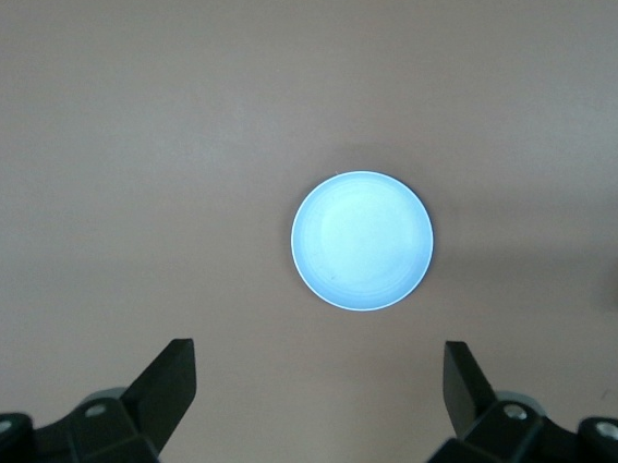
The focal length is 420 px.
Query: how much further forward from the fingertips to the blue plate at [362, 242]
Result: 44.5 cm
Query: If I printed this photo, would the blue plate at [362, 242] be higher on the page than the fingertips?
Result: yes
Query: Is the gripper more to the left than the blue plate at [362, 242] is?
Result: yes
